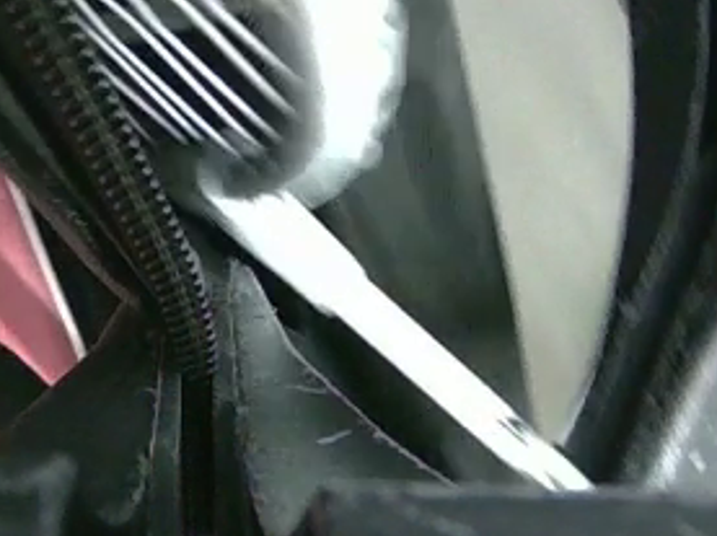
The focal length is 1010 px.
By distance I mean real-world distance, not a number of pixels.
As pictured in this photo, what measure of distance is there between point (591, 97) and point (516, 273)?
115 mm

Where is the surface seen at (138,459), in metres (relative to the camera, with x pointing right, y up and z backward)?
(-0.018, -0.015, -0.080)

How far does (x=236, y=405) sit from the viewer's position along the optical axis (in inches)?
3.73

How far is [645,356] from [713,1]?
63 millimetres

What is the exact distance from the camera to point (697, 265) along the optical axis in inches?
7.15

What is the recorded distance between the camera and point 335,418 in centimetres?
9.2

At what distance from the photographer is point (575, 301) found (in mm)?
522

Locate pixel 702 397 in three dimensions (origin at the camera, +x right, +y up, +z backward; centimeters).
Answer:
(5.4, -2.0, -17.6)

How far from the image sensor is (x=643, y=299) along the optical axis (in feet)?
0.614

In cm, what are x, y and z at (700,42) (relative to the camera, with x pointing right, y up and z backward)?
(6.0, 4.1, -18.9)

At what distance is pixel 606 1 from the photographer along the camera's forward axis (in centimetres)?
55.0

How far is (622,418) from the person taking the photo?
182 millimetres

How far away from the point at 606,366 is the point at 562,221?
0.332 meters

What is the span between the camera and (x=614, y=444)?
7.12 inches

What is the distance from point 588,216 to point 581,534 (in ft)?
1.675

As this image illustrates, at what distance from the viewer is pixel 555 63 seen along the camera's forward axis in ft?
1.675
